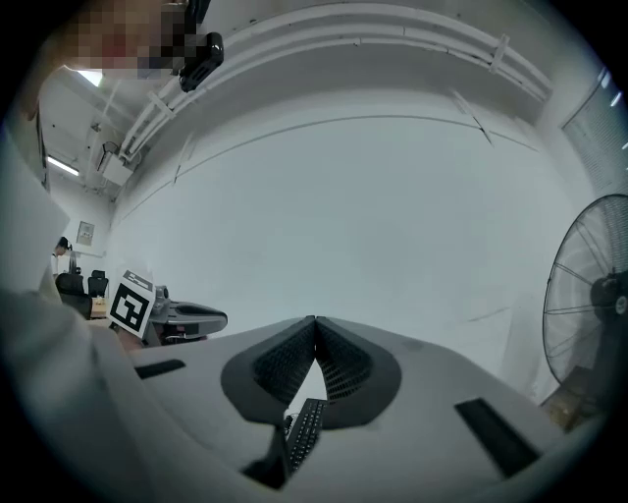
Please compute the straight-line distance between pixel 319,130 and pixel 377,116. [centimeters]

Looks like 34.8 centimetres.

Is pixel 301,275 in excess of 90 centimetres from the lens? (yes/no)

No

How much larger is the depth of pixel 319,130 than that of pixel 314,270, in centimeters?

Looks like 14.0 centimetres.

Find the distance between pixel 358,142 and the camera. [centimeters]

Its depth is about 62.6 centimetres.

